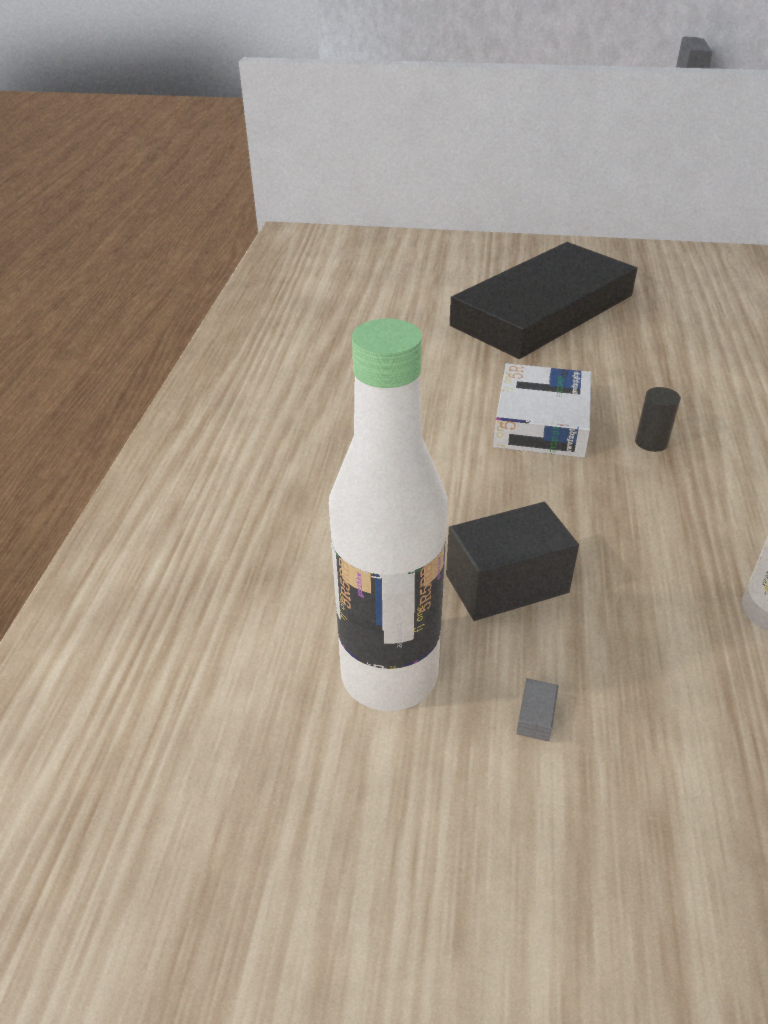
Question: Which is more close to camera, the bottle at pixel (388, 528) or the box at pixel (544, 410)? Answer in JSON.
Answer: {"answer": "bottle"}

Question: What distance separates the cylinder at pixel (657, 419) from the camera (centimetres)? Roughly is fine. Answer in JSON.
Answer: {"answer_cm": 65}

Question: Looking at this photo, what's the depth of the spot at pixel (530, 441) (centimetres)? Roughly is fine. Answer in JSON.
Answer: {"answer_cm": 66}

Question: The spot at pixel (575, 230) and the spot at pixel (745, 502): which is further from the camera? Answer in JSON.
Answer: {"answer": "spot at pixel (575, 230)"}

